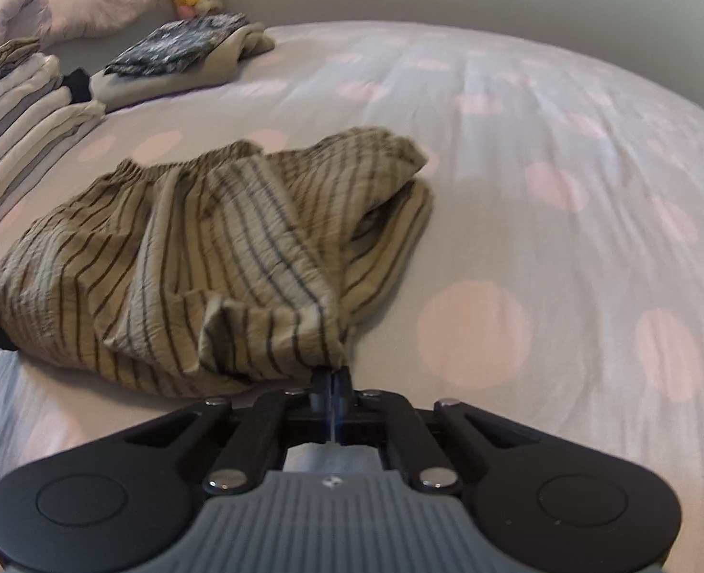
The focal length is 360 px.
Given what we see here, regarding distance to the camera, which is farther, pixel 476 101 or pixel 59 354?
pixel 476 101

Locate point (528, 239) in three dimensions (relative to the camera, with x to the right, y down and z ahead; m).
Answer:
(0.128, -0.034, 0.236)

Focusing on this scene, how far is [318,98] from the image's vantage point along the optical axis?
1.349 feet

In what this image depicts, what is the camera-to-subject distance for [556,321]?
191 mm

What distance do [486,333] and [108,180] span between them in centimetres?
31.4

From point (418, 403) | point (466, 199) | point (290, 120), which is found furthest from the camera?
point (290, 120)

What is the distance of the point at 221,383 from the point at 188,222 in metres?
0.108

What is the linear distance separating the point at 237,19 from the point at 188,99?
28.2 centimetres

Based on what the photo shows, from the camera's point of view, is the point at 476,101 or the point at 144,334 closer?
the point at 144,334

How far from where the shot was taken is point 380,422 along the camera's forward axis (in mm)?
90

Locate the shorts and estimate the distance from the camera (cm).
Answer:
(172,253), 17.6 cm

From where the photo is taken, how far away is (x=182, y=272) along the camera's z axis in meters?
0.177

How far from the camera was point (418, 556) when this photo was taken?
3.8cm

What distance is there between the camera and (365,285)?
19.9 cm

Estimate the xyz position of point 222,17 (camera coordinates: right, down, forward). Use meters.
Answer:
(-0.268, -0.576, 0.570)

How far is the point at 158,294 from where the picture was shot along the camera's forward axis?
0.157m

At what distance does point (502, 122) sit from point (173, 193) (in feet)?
1.150

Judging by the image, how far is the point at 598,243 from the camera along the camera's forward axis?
230 millimetres
